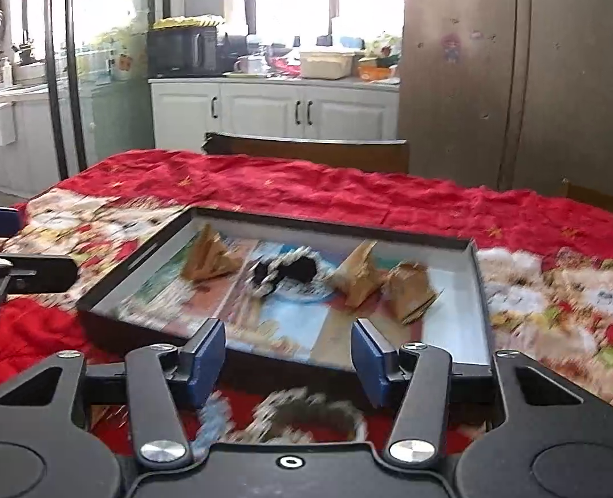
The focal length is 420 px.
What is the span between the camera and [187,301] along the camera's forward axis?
379 mm

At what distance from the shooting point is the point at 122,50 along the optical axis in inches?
78.31

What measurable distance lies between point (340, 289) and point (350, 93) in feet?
5.237

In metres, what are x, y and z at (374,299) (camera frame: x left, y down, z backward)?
(-0.062, 0.047, -0.387)

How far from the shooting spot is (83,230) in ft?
1.682

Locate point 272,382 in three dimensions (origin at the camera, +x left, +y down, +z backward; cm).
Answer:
(2.2, 9.1, -27.8)

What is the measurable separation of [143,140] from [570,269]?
2.331 meters

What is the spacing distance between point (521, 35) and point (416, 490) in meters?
1.509

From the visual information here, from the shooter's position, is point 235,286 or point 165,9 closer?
point 235,286

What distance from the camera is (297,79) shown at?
1911mm

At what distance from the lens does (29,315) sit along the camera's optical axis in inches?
13.58

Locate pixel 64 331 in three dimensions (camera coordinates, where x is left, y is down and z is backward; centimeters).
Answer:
(21.6, 7.8, -33.3)

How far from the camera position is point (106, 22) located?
1812mm

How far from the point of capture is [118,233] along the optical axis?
50.7cm

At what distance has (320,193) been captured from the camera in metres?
0.610

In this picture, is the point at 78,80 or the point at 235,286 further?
the point at 78,80

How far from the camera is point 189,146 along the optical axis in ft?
7.195

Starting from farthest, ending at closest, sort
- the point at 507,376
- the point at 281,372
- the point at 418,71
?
the point at 418,71
the point at 281,372
the point at 507,376

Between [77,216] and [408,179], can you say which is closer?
[77,216]

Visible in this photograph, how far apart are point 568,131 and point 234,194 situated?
1234 mm

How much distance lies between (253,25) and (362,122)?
1.021 m

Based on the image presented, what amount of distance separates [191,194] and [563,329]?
20.55 inches

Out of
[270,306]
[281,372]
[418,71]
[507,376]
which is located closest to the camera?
[507,376]
